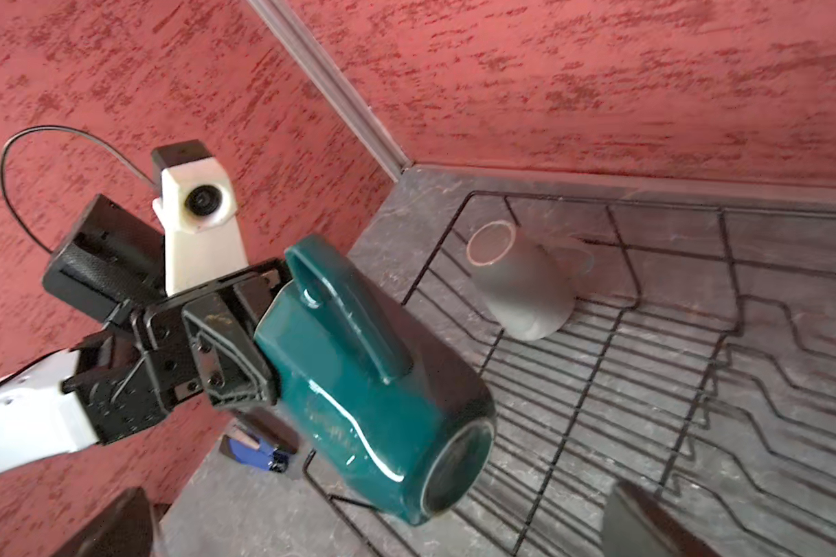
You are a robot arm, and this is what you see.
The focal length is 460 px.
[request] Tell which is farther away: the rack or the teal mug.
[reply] the rack
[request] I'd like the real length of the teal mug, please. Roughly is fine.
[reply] 124 mm
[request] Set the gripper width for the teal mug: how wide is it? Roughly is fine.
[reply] 70 mm
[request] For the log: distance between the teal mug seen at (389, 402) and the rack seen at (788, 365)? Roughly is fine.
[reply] 350 mm
